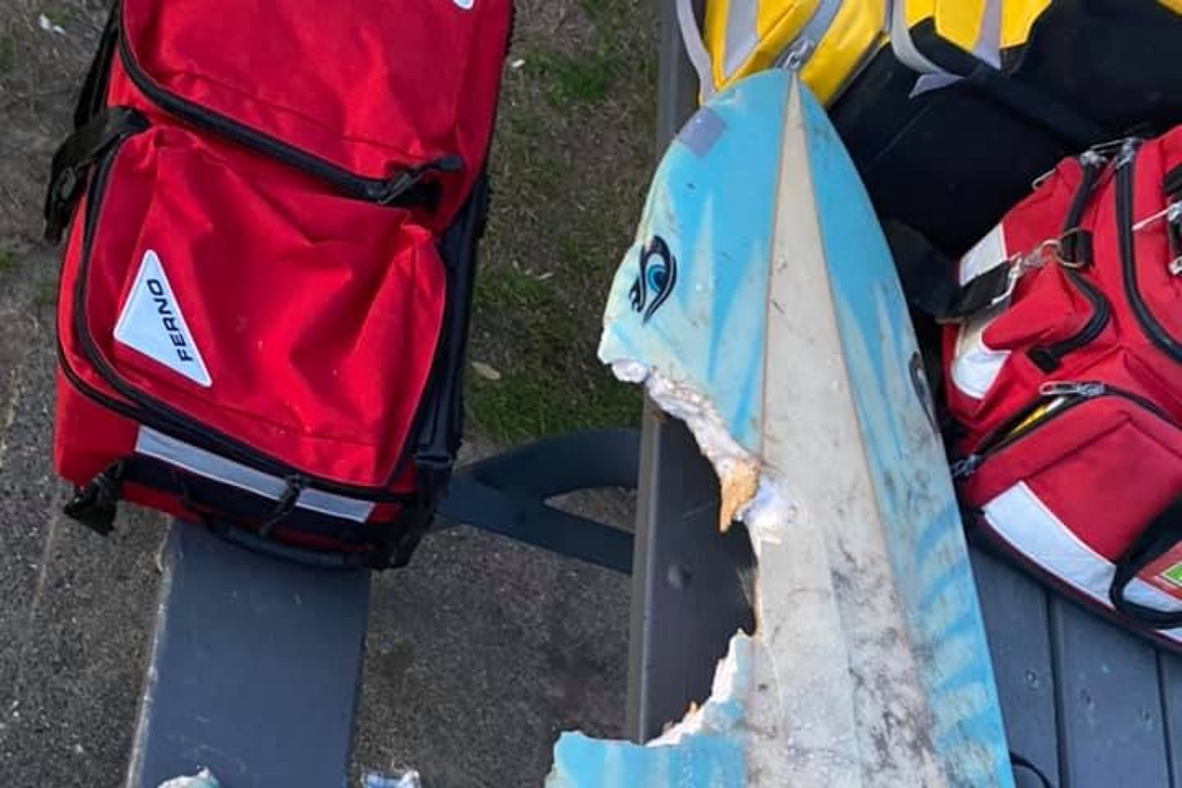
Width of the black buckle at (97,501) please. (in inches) about 1.5 inches
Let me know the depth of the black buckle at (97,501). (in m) about 1.753 meters
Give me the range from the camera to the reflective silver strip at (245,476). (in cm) about 169.9 centimeters
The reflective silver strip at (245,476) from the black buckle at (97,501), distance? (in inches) about 5.7 inches
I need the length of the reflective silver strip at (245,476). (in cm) about 19.6 centimeters
